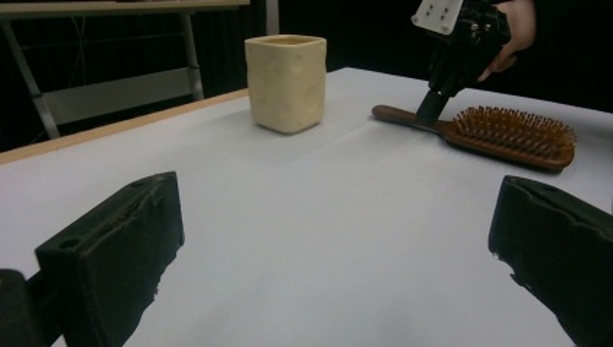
object width the cream ceramic cup ... 3.8 in.
